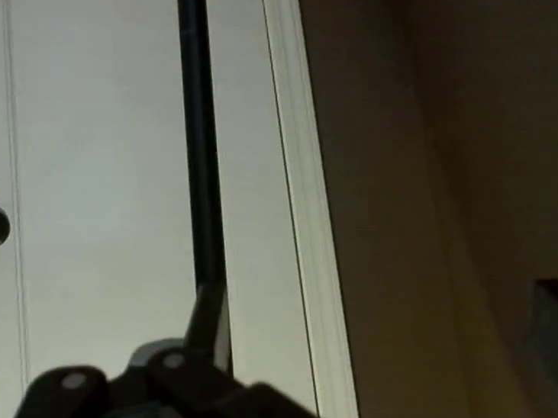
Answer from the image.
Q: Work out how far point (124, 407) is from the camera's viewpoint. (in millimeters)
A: 108 millimeters
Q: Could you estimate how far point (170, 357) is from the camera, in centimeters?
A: 11.3 centimeters
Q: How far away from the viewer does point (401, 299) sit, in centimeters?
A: 92.9 centimeters
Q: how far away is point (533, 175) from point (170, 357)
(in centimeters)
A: 68.6 centimeters
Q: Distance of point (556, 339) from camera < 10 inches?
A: Yes
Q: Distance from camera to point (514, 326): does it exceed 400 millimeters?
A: Yes
